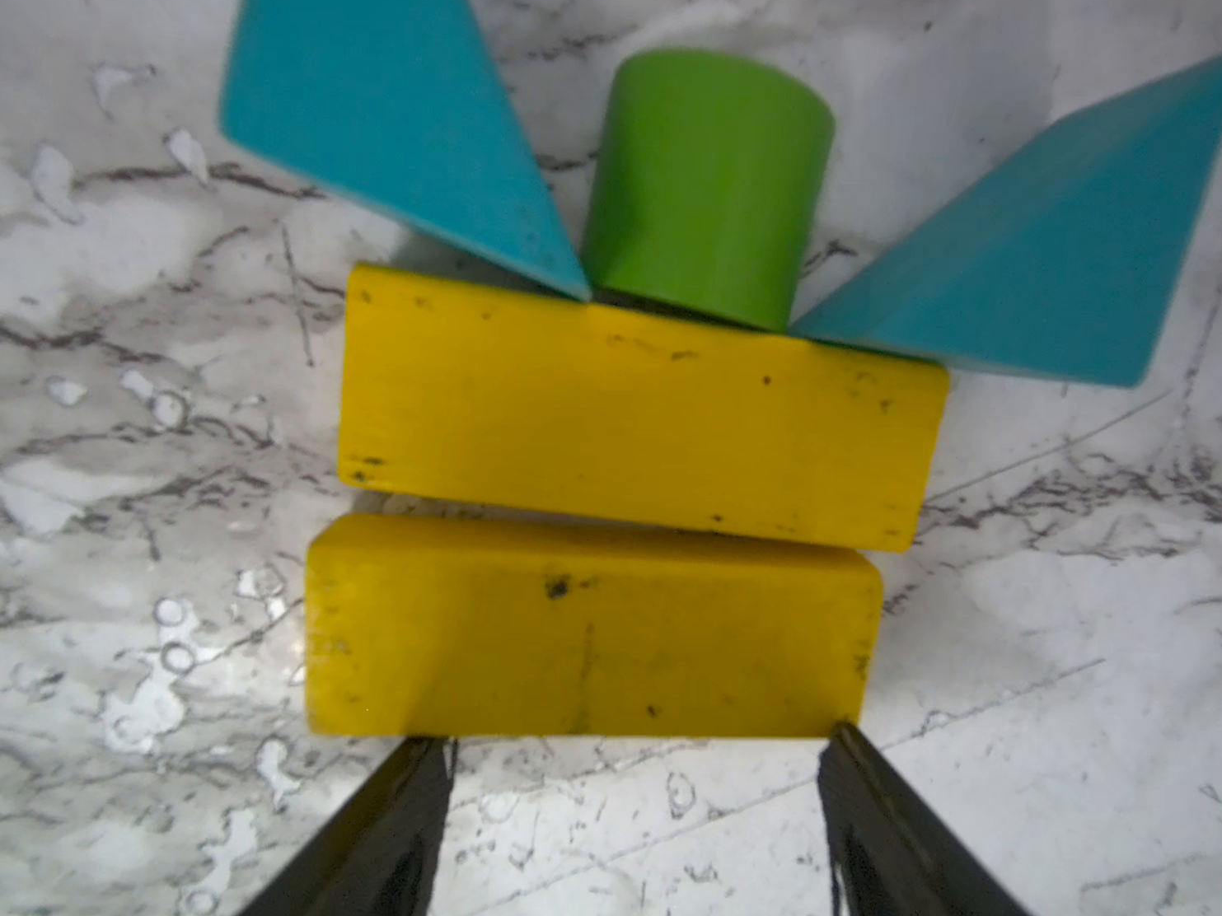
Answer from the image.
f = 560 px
the yellow bar at [513, 398] end-to-end length: 0.09 meters
